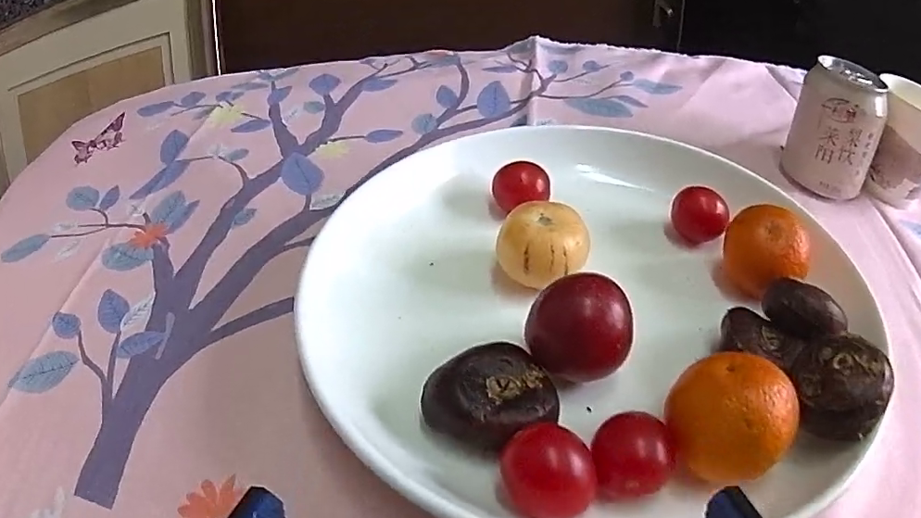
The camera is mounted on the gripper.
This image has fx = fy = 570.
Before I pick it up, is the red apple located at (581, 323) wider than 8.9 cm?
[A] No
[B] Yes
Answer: [A] No
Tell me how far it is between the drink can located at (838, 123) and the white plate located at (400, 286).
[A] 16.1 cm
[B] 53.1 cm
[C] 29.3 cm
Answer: [C] 29.3 cm
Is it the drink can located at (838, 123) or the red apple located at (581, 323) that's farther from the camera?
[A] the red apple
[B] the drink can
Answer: [B] the drink can
